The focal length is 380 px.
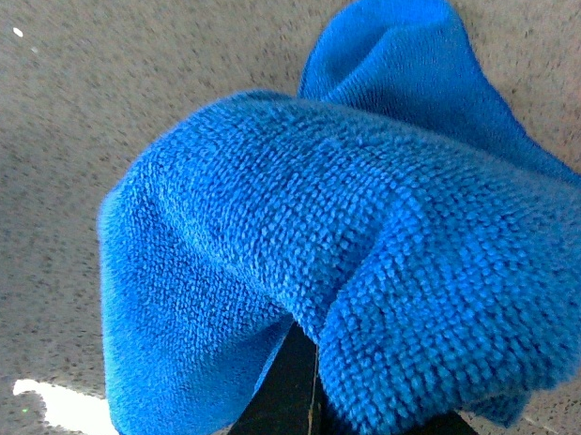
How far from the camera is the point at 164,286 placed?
10.0 cm

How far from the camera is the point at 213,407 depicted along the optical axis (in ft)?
0.378

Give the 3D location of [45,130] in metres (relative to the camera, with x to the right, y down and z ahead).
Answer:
(-0.151, -0.054, 0.228)

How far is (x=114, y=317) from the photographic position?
0.358 ft

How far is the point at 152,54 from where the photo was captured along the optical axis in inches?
8.97

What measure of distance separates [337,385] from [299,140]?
45mm

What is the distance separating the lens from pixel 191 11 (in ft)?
0.752

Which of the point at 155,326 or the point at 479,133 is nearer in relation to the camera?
the point at 155,326

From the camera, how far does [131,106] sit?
0.738 feet

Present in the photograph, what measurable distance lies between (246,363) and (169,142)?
0.214ft

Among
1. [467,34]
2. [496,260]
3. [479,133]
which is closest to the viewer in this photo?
[496,260]

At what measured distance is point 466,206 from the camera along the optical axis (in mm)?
63

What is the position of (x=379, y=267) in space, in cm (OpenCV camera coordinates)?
(1.5, 0.8, 6.2)

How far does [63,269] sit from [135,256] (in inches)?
5.89

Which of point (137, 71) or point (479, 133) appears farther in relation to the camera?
point (137, 71)

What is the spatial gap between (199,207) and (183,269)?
0.025m

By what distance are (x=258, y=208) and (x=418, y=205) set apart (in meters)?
0.028

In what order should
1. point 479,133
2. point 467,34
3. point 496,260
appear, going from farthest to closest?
point 467,34 > point 479,133 > point 496,260

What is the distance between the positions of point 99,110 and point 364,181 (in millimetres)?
214

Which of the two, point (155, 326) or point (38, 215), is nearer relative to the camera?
point (155, 326)

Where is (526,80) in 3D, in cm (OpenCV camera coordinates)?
(13.2, -7.7, 20.8)

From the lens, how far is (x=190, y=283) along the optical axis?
3.81 inches

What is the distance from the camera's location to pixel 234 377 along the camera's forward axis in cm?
11.0
